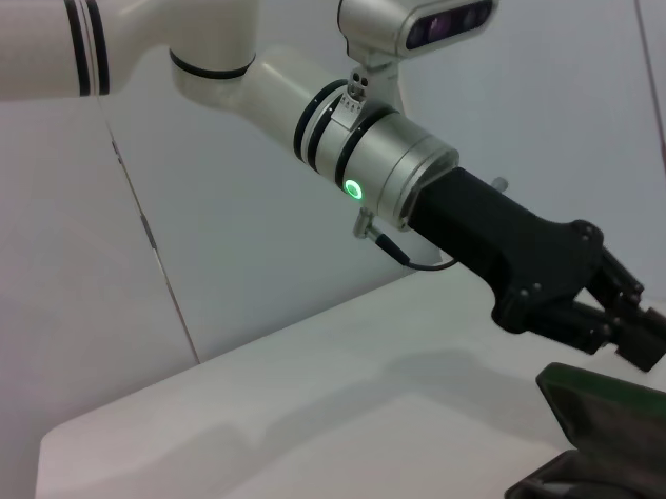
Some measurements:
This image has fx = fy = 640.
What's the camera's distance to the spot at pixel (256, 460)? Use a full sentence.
In this image, the depth of the spot at pixel (256, 460) is roughly 53.7cm.
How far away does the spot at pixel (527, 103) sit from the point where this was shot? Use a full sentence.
The range from the camera to the spot at pixel (527, 103) is 66.5cm.
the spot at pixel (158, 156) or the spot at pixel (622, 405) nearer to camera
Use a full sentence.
The nearer to the camera, of the spot at pixel (158, 156) and the spot at pixel (622, 405), is the spot at pixel (622, 405).
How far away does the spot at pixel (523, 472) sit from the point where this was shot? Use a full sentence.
The z-distance from the camera to the spot at pixel (523, 472) is 43.1cm.
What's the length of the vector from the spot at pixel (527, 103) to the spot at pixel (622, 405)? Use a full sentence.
The distance from the spot at pixel (527, 103) to the spot at pixel (622, 405) is 39.9cm.
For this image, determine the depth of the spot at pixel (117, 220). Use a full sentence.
The camera sees the spot at pixel (117, 220) at a depth of 77.6cm.
